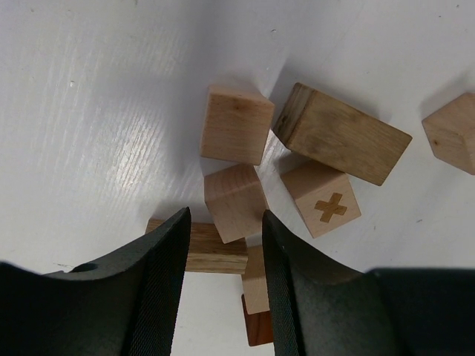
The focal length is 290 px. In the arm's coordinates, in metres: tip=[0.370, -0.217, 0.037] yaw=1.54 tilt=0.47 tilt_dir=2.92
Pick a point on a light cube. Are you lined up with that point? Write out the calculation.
Light cube: pixel (234, 202)
Going straight down, the gripper lands at: (224, 214)
Offset right in the image: about 0.005 m
Offset up in the image: about 0.008 m
Image right, in the arm's axes = (cos(yaw), sin(yaw)) = (cos(1.54), sin(1.54)) = (0.031, 1.000)
Image up, in the arm's axes = (-sin(yaw), cos(yaw)) = (-1.000, 0.031)
Move = offset right * image right + offset up * image up = 0.005 * (0.031, 1.000) + 0.008 * (-1.000, 0.031) = (-0.008, 0.005) m
New position = tip + move = (0.370, -0.217) + (-0.008, 0.005) = (0.362, -0.212) m
Distance to move = sqrt((-0.008)^2 + 0.005^2) = 0.009 m
Lined up (within 0.02 m)? 0.009 < 0.02, so yes
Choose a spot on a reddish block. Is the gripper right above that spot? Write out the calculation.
Reddish block: pixel (257, 331)
Going straight down, the gripper lands at: (224, 214)
Offset right in the image: about 0.020 m
Offset up in the image: about -0.089 m
Image right, in the arm's axes = (cos(yaw), sin(yaw)) = (cos(1.54), sin(1.54)) = (0.031, 1.000)
Image up, in the arm's axes = (-sin(yaw), cos(yaw)) = (-1.000, 0.031)
Move = offset right * image right + offset up * image up = 0.020 * (0.031, 1.000) + (-0.089) * (-1.000, 0.031) = (0.090, 0.017) m
New position = tip + move = (0.370, -0.217) + (0.090, 0.017) = (0.460, -0.200) m
Distance to move = sqrt(0.090^2 + 0.017^2) = 0.092 m
Lined up (within 0.02 m)? 0.092 >= 0.02, so no
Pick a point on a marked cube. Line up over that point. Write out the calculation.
Marked cube: pixel (322, 199)
Going straight down, the gripper lands at: (224, 214)
Offset right in the image: about 0.051 m
Offset up in the image: about 0.006 m
Image right, in the arm's axes = (cos(yaw), sin(yaw)) = (cos(1.54), sin(1.54)) = (0.031, 1.000)
Image up, in the arm's axes = (-sin(yaw), cos(yaw)) = (-1.000, 0.031)
Move = offset right * image right + offset up * image up = 0.051 * (0.031, 1.000) + 0.006 * (-1.000, 0.031) = (-0.004, 0.051) m
New position = tip + move = (0.370, -0.217) + (-0.004, 0.051) = (0.366, -0.166) m
Distance to move = sqrt((-0.004)^2 + 0.051^2) = 0.051 m
Lined up already (within 0.02 m)? 0.051 >= 0.02, so no
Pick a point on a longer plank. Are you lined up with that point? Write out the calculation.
Longer plank: pixel (341, 133)
Going straight down, the gripper lands at: (224, 214)
Offset right in the image: about 0.056 m
Offset up in the image: about 0.041 m
Image right, in the arm's axes = (cos(yaw), sin(yaw)) = (cos(1.54), sin(1.54)) = (0.031, 1.000)
Image up, in the arm's axes = (-sin(yaw), cos(yaw)) = (-1.000, 0.031)
Move = offset right * image right + offset up * image up = 0.056 * (0.031, 1.000) + 0.041 * (-1.000, 0.031) = (-0.039, 0.057) m
New position = tip + move = (0.370, -0.217) + (-0.039, 0.057) = (0.331, -0.160) m
Distance to move = sqrt((-0.039)^2 + 0.057^2) = 0.069 m
Lined up (within 0.02 m)? 0.069 >= 0.02, so no
